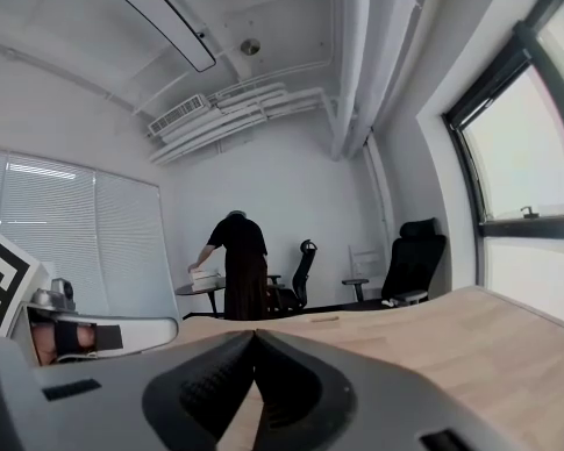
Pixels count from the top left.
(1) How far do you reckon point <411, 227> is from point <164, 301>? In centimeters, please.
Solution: 326.5
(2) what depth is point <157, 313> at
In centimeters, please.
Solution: 201.5
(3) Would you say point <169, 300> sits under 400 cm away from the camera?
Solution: yep
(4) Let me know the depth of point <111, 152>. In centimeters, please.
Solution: 163.6
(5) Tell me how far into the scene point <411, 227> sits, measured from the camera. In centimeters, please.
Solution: 142.5
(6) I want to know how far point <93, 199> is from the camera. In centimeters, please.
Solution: 137.9
